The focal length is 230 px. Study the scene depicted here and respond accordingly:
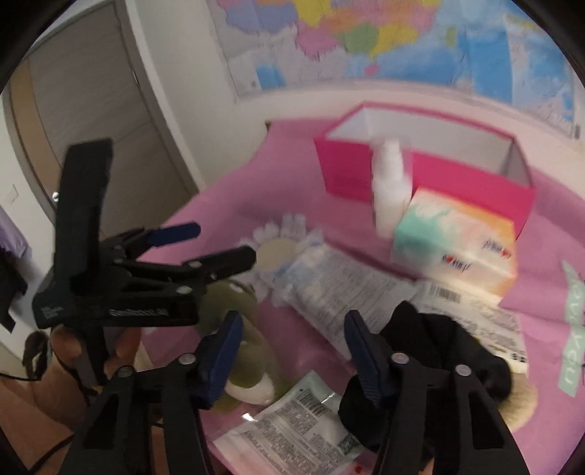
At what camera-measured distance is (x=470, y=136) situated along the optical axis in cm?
24.0

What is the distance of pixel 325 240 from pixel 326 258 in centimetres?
4.6

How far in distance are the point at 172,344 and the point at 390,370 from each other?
0.765 ft

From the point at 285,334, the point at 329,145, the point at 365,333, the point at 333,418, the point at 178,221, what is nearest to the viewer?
the point at 365,333

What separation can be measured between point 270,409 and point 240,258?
107 millimetres

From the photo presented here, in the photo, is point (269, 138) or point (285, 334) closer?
point (285, 334)

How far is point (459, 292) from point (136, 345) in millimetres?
281

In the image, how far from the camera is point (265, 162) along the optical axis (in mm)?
490

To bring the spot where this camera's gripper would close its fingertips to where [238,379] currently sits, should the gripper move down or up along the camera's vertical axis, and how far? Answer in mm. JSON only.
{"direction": "down", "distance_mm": 35}

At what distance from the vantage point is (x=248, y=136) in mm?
731

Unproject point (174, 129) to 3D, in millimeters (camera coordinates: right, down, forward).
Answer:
(-726, -776, 1067)

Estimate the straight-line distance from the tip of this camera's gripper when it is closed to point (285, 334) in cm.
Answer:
7.9

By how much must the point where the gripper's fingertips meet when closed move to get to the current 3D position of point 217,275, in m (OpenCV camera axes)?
(-0.049, -0.025, 0.006)

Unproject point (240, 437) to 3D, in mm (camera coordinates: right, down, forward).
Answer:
(-36, 119, 110)

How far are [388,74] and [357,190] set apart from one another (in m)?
0.266

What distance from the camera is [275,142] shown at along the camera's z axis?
54.1 cm

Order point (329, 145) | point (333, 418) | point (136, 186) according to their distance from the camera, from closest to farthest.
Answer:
point (333, 418)
point (329, 145)
point (136, 186)

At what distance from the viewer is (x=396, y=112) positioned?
30.2 centimetres

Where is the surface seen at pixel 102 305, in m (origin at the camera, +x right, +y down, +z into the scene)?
(-0.099, 0.025, 0.084)

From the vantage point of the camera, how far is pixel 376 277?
19.1 cm

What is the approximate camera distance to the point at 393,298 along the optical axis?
170 millimetres

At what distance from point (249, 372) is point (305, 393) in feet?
0.157

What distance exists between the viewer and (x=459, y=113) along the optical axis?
252 millimetres

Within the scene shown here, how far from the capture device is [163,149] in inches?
42.43

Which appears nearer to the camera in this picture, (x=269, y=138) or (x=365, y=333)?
(x=365, y=333)

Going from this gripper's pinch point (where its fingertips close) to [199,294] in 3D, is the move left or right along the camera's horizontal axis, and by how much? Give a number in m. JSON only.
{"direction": "left", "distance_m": 0.049}

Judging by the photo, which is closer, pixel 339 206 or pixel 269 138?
pixel 339 206
